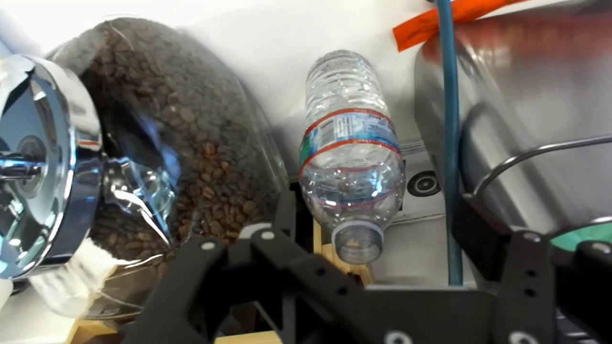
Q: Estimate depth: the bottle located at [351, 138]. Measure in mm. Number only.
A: 217
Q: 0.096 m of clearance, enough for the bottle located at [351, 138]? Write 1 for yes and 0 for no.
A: 1
